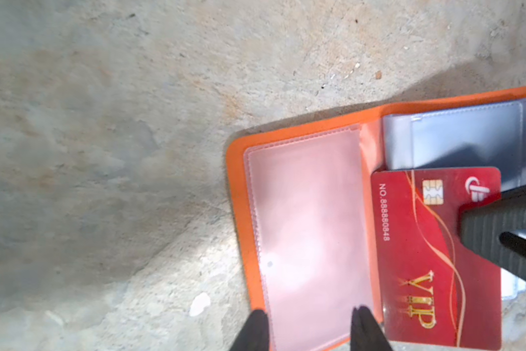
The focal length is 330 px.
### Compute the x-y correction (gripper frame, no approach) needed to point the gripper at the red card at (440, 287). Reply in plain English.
You'd move 6.4 centimetres right and 4.4 centimetres down.

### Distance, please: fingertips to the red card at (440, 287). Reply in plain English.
It's 9.2 centimetres.

